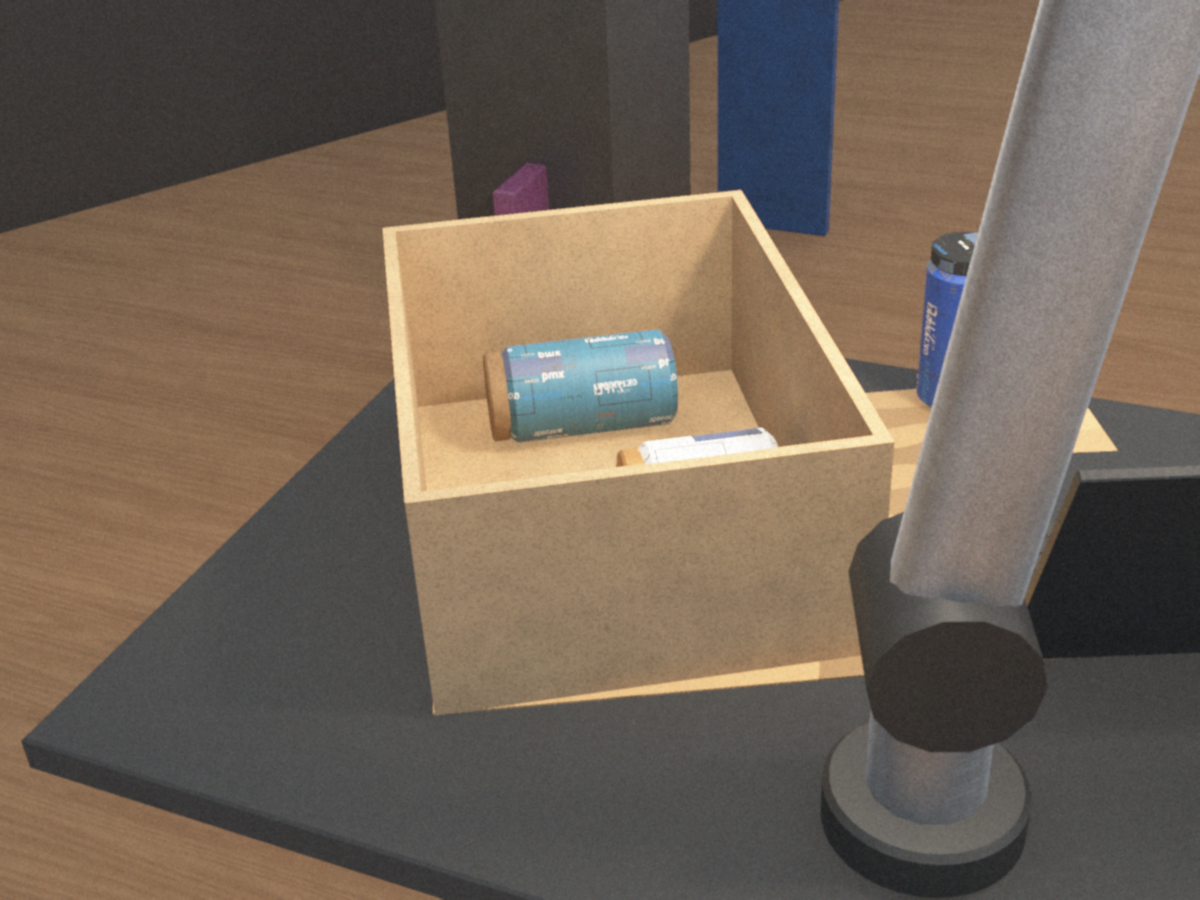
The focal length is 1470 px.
**I need the actual distance from the jar at pixel 581,386 to the surface at 817,479, not the on-screen one. (Unit: centimetres)**
Somewhere around 32.2 centimetres.

**Tell me the distance between the camera and the surface at 693,637. (Unit: centimetres)**
96.1 centimetres from the camera.

**What's the camera's distance to the jar at pixel 581,386? (Unit: centimetres)**
It's roughly 118.5 centimetres from the lens.

**Work out which of the surface at 817,479 and the surface at 465,265 is closer to the camera.**
the surface at 817,479

**What's the camera depth reading for the surface at 411,336? (Unit: centimetres)**
Around 124.9 centimetres.

